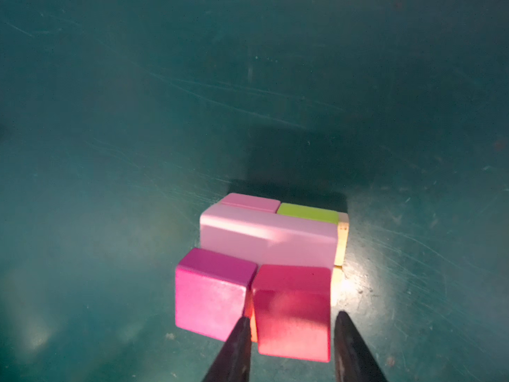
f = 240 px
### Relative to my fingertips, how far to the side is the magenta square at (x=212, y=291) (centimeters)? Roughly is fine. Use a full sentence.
The lateral shift required before the jaws line up with the magenta square at (x=212, y=291) is 3 cm left.

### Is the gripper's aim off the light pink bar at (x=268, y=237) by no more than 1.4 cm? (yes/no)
no

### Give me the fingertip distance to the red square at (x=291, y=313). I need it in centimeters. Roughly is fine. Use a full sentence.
The Euclidean distance from the gripper fingertips to the red square at (x=291, y=313) is 1 cm.

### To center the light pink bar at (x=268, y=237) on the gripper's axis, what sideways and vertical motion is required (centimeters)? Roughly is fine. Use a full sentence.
To center the light pink bar at (x=268, y=237) on the tool axis, the gripper moves 1 cm left and 3 cm up.

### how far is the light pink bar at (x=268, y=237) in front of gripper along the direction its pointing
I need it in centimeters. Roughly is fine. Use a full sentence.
Along the gripper's pointing direction, the light pink bar at (x=268, y=237) lies ahead of the fingertips by 2 cm.

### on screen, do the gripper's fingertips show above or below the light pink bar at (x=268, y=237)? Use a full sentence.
In the picture, the gripper's fingertips are below the light pink bar at (x=268, y=237).

